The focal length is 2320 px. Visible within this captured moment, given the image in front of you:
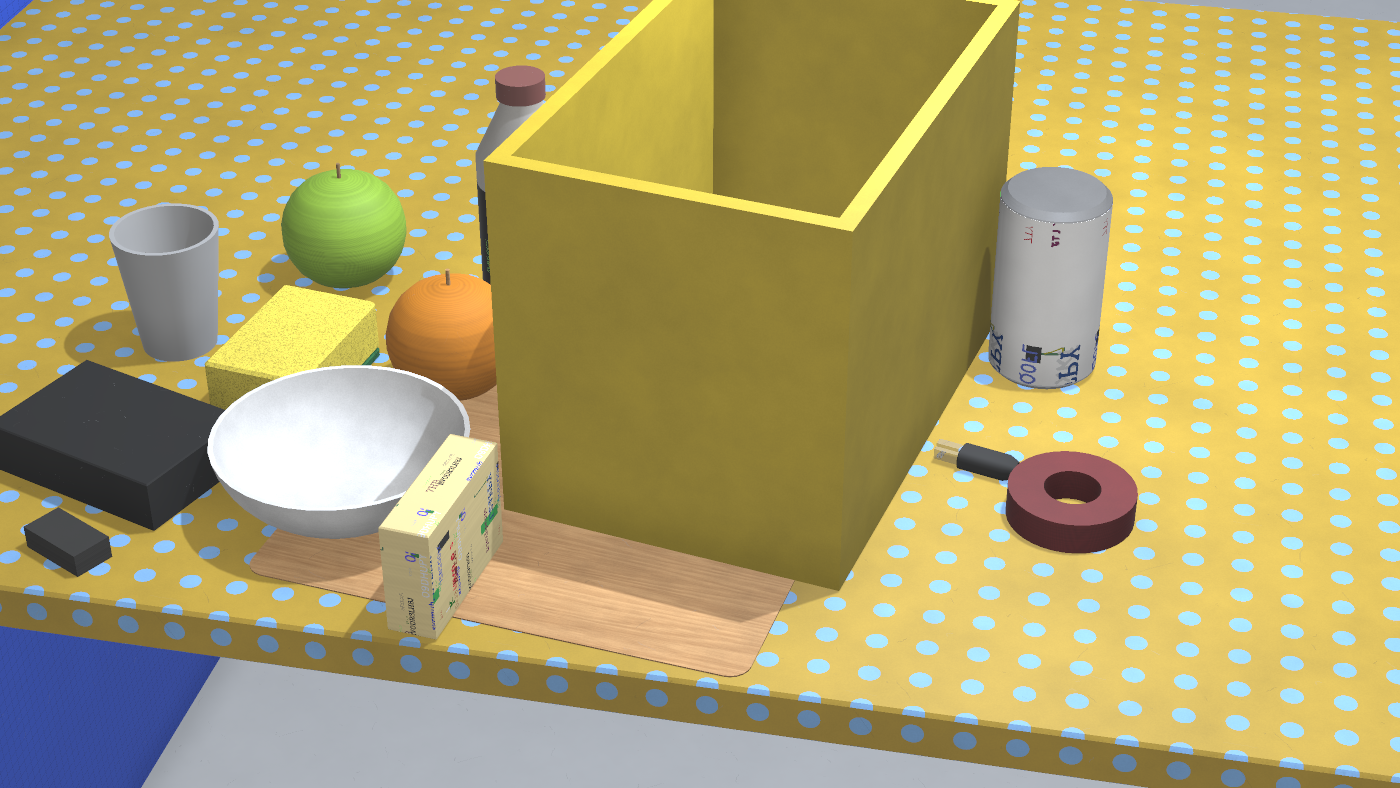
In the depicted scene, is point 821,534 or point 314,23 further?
point 314,23

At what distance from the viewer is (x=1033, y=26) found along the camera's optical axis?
6.119 ft

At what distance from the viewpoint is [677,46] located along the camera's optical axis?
138.3 cm

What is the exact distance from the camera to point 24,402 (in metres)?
1.345

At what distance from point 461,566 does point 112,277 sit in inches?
17.12

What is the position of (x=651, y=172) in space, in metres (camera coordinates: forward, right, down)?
(1.386, -0.029, -0.132)

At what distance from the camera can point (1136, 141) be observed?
1693 mm

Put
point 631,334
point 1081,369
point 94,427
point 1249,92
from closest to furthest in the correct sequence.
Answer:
point 631,334 < point 94,427 < point 1081,369 < point 1249,92

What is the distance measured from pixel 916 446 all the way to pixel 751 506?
0.484ft

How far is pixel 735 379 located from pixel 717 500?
0.263 feet

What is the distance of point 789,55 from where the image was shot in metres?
1.423

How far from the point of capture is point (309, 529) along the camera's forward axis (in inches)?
49.04

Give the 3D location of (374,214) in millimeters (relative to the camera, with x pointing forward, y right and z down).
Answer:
(1478, -207, -114)

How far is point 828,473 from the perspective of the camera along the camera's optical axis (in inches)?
47.49

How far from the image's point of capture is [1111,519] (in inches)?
49.91

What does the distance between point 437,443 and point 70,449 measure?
0.673 ft

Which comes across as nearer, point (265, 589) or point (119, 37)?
point (265, 589)
